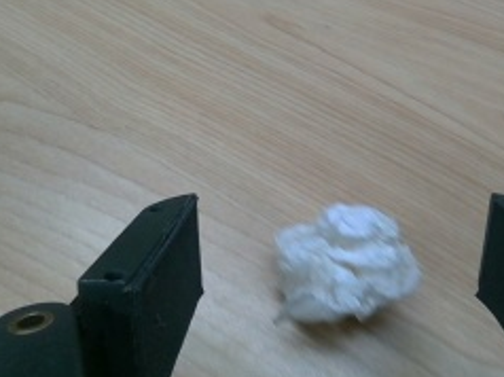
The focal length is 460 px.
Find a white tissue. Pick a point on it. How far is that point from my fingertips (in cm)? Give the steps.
Where the fingertips would meet: pixel (338, 221), depth ≈ 11.2 cm
White tissue: pixel (348, 265), depth ≈ 12.3 cm
Forward = object depth − fingertip depth = 12.3 − 11.2 = 1.1 cm
Right of the fingertips ≈ 0.4 cm
Down from the fingertips ≈ 1.3 cm
Straight-line distance = √(forward² + right² + down²) = √(1.1² + 0.4² + 1.3²) = 1.7 cm
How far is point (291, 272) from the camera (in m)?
0.126
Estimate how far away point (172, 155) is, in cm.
17.0
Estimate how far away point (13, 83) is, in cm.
18.9
